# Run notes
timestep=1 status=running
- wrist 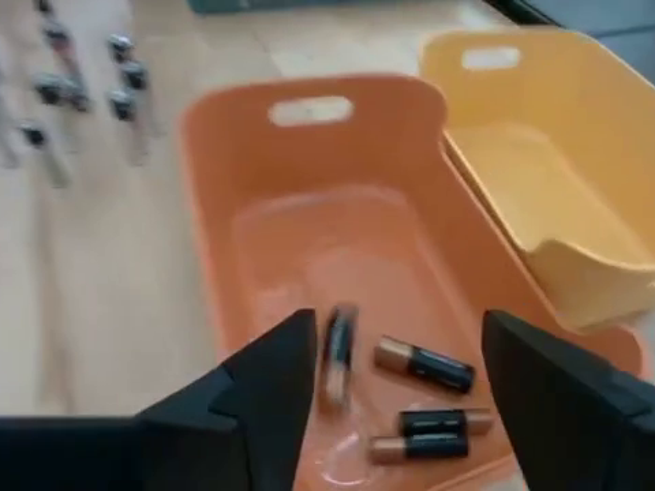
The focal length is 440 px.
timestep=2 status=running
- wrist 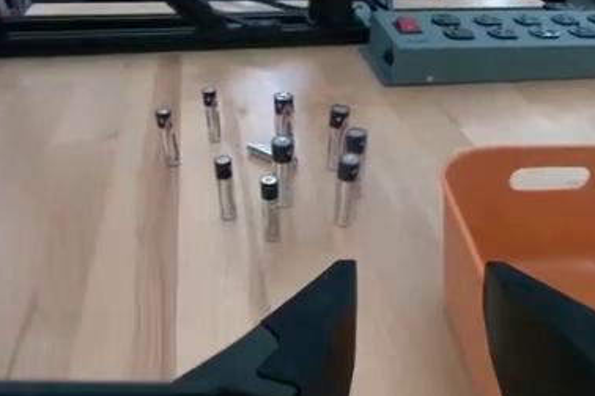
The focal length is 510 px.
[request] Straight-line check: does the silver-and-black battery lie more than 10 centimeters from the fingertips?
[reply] Yes.
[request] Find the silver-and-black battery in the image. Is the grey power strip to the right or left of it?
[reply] Right.
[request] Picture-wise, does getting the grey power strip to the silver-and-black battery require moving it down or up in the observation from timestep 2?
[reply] Down.
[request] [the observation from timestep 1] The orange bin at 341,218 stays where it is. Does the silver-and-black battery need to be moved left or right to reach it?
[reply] Right.
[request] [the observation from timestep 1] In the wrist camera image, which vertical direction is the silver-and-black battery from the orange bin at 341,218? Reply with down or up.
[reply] Up.
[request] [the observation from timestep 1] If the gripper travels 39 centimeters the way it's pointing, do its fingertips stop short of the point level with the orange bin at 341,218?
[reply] No.
